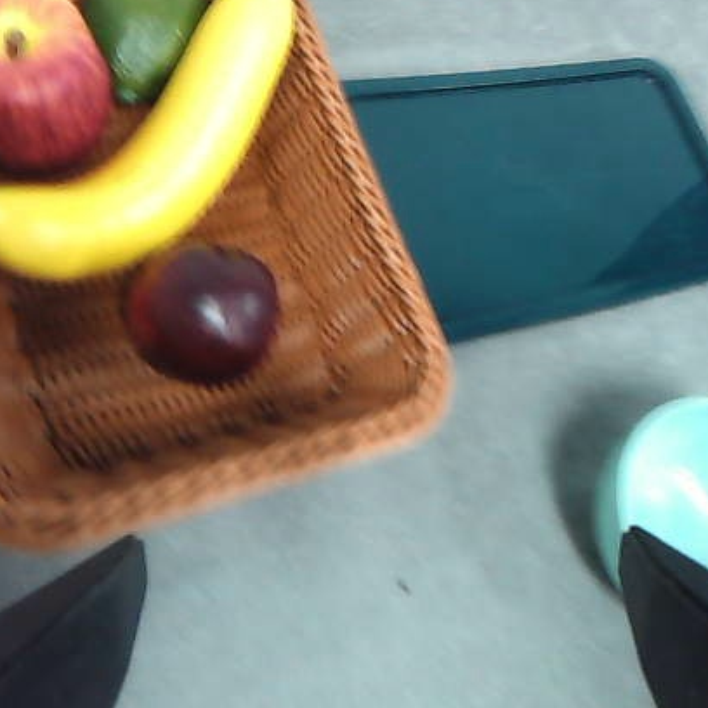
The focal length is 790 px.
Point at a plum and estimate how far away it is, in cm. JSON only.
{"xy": [203, 311], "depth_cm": 30.2}
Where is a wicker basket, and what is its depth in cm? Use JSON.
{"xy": [382, 389], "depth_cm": 34.8}
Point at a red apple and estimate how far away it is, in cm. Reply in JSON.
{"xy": [18, 73], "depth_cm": 30.9}
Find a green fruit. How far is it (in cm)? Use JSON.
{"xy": [144, 13], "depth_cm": 35.5}
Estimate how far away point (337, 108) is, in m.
0.37
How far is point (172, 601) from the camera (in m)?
0.33
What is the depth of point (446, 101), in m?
0.47
